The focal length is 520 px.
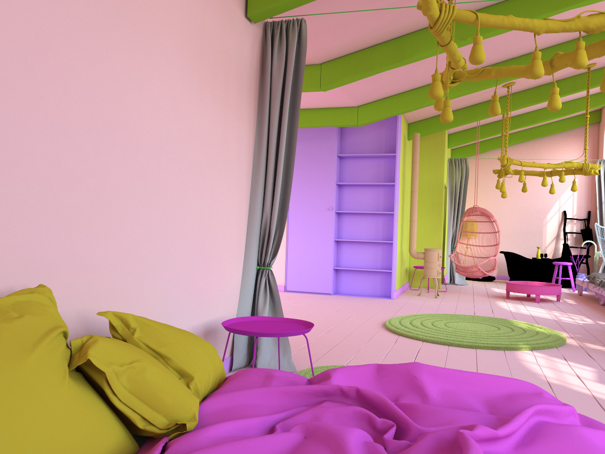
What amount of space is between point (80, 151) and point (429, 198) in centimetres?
878

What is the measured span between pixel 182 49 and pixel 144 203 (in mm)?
999

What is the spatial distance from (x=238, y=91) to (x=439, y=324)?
3.55 metres

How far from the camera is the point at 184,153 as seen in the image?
3197 millimetres

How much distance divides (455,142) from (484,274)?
3235 millimetres

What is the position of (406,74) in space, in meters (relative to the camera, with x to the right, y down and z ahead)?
(1.36, -2.07, 6.85)

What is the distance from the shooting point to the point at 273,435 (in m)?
1.64

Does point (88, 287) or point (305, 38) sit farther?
point (305, 38)

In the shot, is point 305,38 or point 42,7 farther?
point 305,38

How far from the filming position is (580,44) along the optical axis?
11.1 ft

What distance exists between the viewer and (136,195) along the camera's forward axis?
275cm

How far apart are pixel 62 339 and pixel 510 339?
4.57m

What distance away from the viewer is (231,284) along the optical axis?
3.90 meters

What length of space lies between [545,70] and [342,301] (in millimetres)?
4738

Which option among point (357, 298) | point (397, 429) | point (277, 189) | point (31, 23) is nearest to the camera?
point (397, 429)

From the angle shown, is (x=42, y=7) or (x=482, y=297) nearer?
(x=42, y=7)

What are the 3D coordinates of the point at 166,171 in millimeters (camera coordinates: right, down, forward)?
(-783, -352, 3011)

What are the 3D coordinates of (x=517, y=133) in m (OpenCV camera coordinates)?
(5.25, -2.41, 12.76)

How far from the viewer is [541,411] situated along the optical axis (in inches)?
76.3

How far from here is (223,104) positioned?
3670 millimetres

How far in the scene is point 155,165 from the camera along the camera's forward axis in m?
2.90

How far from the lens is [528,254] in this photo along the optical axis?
1283 centimetres

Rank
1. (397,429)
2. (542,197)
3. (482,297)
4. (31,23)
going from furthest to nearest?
(542,197) > (482,297) > (31,23) > (397,429)
